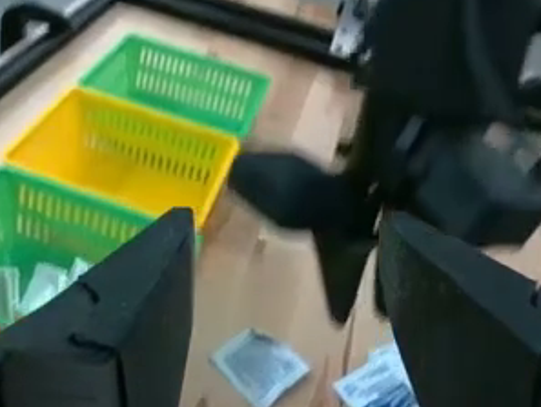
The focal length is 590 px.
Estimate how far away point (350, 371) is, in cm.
40.5
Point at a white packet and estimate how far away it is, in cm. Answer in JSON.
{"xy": [259, 364], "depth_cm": 39.7}
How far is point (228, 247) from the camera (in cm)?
48.0
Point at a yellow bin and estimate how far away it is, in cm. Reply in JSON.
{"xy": [106, 145], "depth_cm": 52.5}
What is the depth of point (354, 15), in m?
0.822
